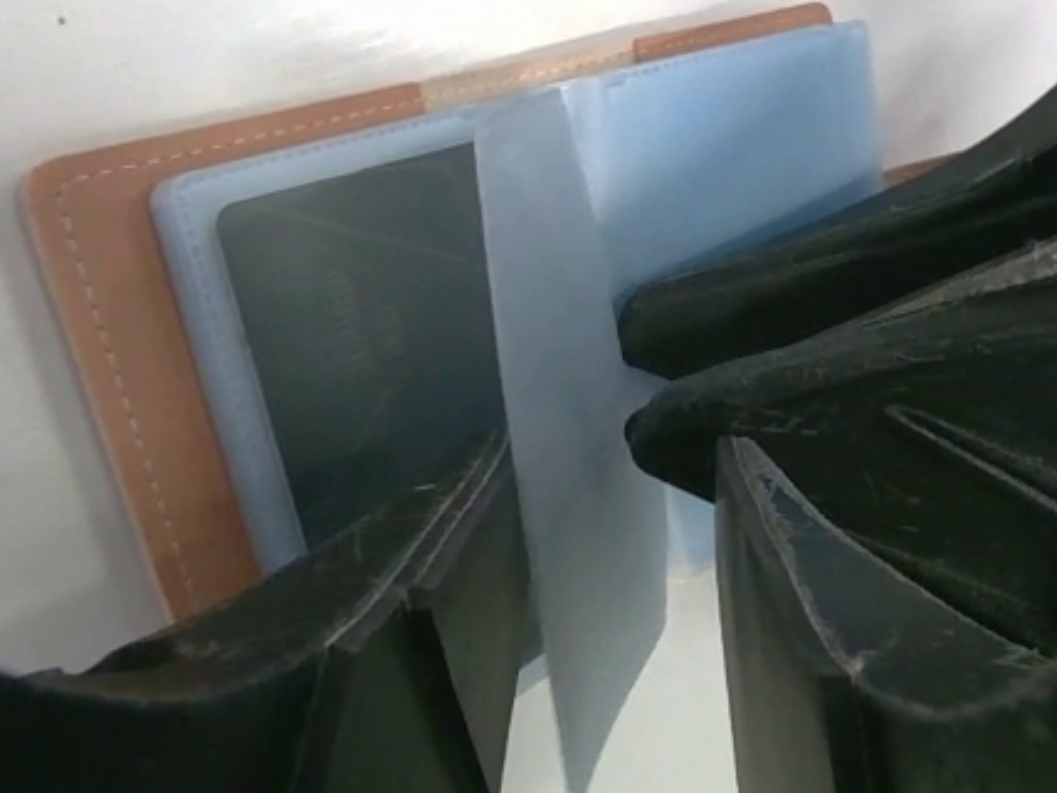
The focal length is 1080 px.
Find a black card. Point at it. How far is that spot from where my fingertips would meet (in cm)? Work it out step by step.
Where the fingertips would meet: at (617, 453), depth ≈ 14.9 cm
Black card: at (349, 248), depth ≈ 15.1 cm
Forward = object depth - fingertip depth = 15.1 - 14.9 = 0.2 cm
Right of the fingertips ≈ -3.8 cm
Down from the fingertips ≈ -2.9 cm
Straight-line distance = √(forward² + right² + down²) = √(0.2² + (-3.8)² + (-2.9)²) = 4.8 cm
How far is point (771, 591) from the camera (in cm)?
8.9
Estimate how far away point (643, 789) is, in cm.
21.5
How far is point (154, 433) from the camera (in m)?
0.140
